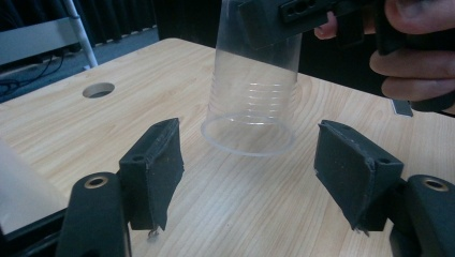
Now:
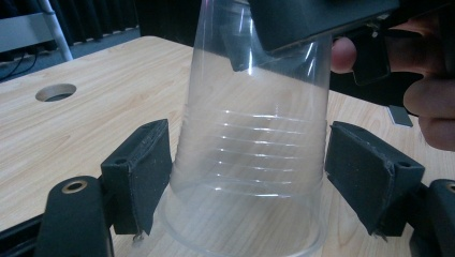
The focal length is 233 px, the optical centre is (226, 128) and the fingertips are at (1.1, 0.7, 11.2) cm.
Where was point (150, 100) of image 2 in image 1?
[178, 95]
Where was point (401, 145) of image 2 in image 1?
[400, 133]
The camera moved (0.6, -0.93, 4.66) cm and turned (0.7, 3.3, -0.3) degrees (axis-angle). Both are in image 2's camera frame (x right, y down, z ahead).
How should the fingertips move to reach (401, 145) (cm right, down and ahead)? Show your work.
Same point in image 1: (400, 133)
Lens distortion: small
Without the rotation = (400, 133) rotated by (-0.7, -3.3, 0.3) degrees = (380, 136)
Shift in x = 380 - 401 = -21 px
Pixels from centre = 380 - 226 = 154 px
Depth = (focal length * move right - pixels from centre * move ahead) / shift = (233 * 0.6 - 154 * 4.66) / (-21) = (139.8 - 717.64) / (-21) = -577.84 / (-21) = 27.5 cm
Right of the camera ≈ 20.9 cm
Down from the camera ≈ 2.0 cm
From the fingertips = (right, down, depth) - fingertips = (20.9, 2.0, 27.5) - (1.1, 0.7, 11.2) = (19.8, 1.3, 16.3) cm
Would the fingertips close on that exact spot? no
